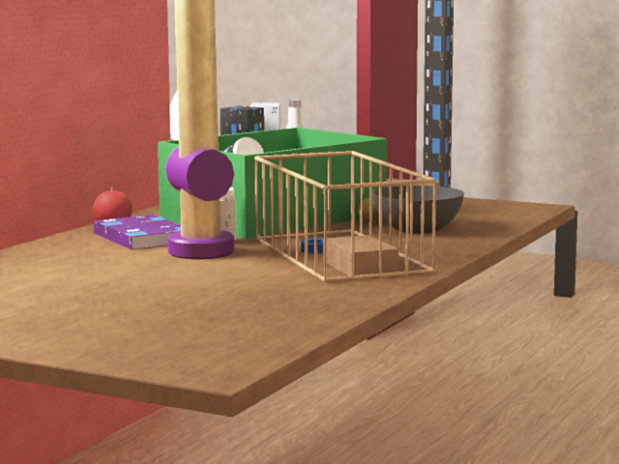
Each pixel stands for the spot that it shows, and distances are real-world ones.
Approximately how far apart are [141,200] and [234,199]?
0.856 metres

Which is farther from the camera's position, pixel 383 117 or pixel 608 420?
pixel 383 117

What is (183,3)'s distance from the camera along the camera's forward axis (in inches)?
95.18

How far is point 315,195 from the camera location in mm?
2305

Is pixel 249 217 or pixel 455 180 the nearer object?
pixel 249 217

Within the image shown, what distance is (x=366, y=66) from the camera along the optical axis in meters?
4.073

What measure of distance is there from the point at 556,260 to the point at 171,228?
243.4cm

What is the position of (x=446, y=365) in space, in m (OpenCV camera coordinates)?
(0.411, 0.403, 3.963)

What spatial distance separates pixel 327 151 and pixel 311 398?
1.085 meters

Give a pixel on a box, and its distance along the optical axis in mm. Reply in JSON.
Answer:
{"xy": [361, 255], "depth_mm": 2329}

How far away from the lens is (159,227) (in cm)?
265.5

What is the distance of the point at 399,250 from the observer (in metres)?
2.490

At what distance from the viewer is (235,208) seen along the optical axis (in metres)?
2.626

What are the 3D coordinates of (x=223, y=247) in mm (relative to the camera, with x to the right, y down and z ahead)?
(-162, 30, 2495)

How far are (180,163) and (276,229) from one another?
32.5cm

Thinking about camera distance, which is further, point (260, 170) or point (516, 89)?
point (516, 89)

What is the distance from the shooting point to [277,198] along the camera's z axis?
106.71 inches

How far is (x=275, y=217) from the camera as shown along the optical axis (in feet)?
8.905
